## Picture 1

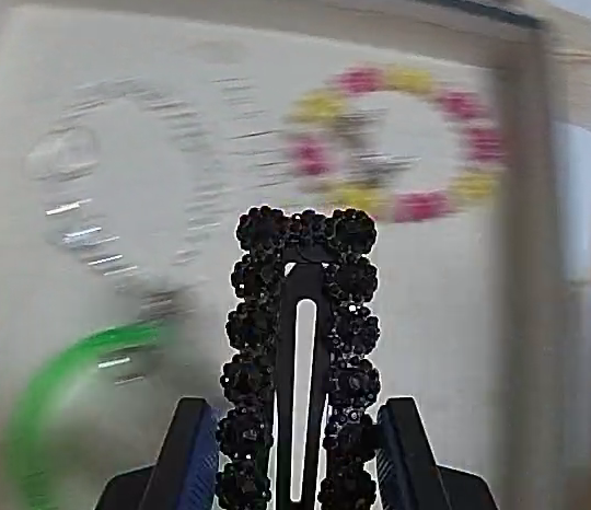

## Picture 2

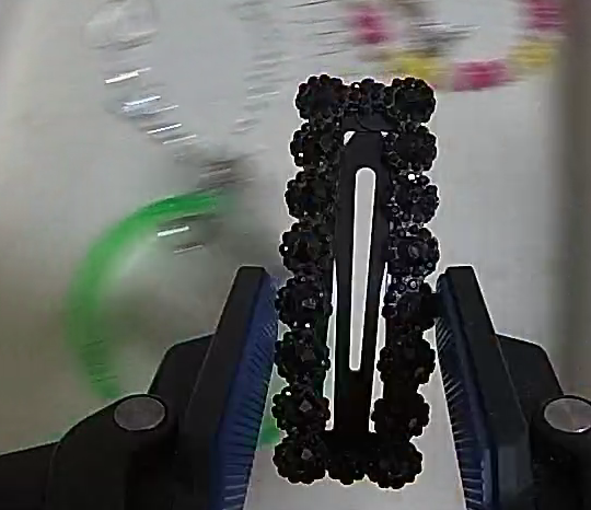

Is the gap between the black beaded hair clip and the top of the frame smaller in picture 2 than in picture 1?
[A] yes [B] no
[A]

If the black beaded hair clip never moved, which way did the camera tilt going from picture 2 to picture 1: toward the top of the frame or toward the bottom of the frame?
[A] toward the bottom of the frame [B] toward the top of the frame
[B]

